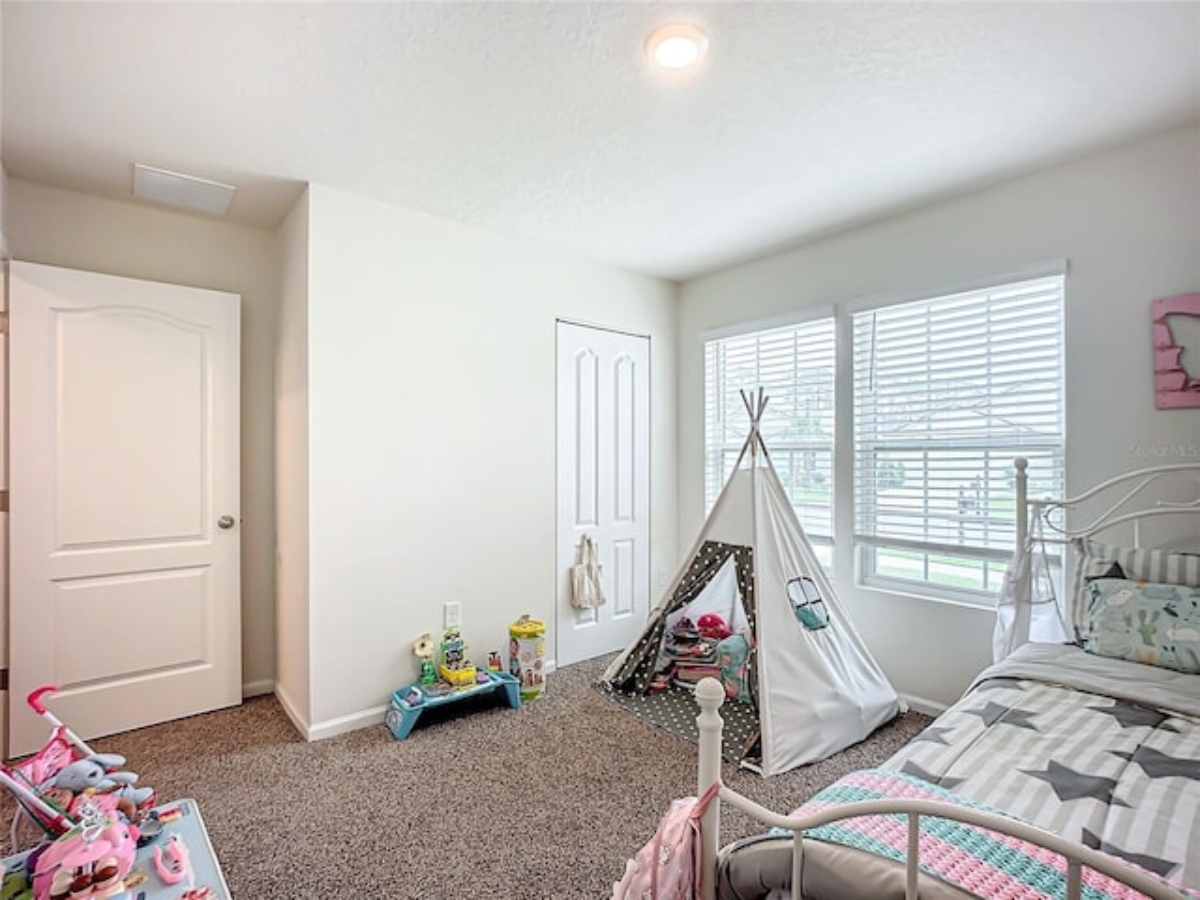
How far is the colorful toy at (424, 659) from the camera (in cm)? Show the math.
Edges: (422, 633), (426, 685)
True span: about 25.4 cm
Apparent span = sqrt((426 - 422)^2 + (685 - 633)^2) = 52 px
Focal length: about 590 px
Distance = focal length * true span / apparent span = 590 * 25.4 / 52 = 288.2 cm
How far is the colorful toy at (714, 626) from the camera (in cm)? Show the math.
Edges: (696, 627), (730, 627)
True span: about 19.5 cm
Apparent span = 730 - 696 = 34 px
Distance = focal length * true span / apparent span = 590 * 19.5 / 34 = 338.4 cm
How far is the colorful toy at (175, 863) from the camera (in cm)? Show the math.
Edges: (171, 834), (171, 886)
True span: about 11.9 cm
Apparent span = 886 - 834 = 52 px
Distance = focal length * true span / apparent span = 590 * 11.9 / 52 = 135.0 cm
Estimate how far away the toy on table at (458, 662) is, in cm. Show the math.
Edges: (445, 630), (469, 685)
True span: about 30.2 cm
Apparent span = sqrt((469 - 445)^2 + (685 - 630)^2) = 60 px
Distance = focal length * true span / apparent span = 590 * 30.2 / 60 = 297.0 cm
